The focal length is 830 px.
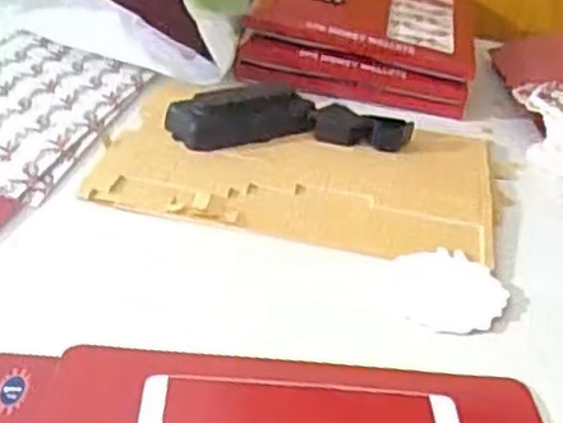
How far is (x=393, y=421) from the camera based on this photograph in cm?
38.3

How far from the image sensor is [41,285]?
44.0 centimetres

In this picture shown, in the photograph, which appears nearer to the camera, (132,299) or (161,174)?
(132,299)

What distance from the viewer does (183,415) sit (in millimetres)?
371

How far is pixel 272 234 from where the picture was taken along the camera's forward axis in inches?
19.81

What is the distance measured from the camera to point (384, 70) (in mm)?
700

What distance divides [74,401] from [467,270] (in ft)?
0.792

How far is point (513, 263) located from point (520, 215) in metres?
0.061

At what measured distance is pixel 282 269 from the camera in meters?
0.478

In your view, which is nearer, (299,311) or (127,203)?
(299,311)

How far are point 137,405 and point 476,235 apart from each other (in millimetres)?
250

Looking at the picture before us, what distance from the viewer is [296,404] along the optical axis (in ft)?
1.276

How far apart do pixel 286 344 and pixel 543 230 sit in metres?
0.215

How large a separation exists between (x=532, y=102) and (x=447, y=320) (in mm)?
247

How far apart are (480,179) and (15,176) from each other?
314 mm

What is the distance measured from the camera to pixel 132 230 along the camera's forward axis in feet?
1.622

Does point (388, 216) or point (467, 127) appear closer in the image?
point (388, 216)

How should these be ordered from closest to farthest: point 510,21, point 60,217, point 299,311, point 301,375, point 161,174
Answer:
1. point 301,375
2. point 299,311
3. point 60,217
4. point 161,174
5. point 510,21

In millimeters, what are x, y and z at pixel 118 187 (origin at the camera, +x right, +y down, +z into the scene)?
(-104, -15, 528)

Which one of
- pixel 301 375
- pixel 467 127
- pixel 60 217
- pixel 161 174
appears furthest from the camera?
pixel 467 127

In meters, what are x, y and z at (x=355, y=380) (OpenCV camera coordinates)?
(0.037, 0.083, 0.408)

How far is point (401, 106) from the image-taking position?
69.9 centimetres

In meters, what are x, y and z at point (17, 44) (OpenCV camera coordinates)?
(-0.226, -0.143, 0.710)
